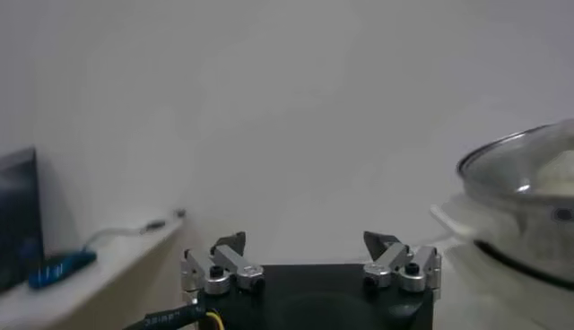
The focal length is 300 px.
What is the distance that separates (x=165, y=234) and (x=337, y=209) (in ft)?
1.154

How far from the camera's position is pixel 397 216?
24.55 inches

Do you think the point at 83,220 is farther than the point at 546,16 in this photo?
Yes

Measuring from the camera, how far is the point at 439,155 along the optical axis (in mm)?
598

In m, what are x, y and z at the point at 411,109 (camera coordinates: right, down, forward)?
(0.243, -0.116, 0.589)

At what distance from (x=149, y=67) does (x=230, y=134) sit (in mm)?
222

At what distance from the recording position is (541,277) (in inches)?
9.06

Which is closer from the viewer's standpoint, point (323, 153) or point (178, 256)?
point (323, 153)

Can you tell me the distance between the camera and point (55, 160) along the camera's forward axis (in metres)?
0.669

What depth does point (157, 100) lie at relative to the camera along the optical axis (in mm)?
629

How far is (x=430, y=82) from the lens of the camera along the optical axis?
1.892ft

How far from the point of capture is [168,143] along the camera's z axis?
641 mm

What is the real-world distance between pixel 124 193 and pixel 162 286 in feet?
0.766

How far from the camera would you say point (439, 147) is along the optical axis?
595 mm

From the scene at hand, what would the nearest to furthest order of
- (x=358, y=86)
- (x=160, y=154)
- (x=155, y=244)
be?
(x=155, y=244)
(x=358, y=86)
(x=160, y=154)

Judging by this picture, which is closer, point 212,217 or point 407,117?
point 407,117

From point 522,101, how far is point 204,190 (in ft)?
2.194

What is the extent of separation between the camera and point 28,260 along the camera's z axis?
2.052 ft

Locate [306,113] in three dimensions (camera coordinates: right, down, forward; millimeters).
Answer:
(34, -112, 608)

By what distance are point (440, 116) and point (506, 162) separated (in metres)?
0.241

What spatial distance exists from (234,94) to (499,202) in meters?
0.503

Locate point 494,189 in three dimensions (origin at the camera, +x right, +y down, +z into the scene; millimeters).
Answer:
(176, 19, 251)

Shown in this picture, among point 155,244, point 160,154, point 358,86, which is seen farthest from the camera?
point 160,154
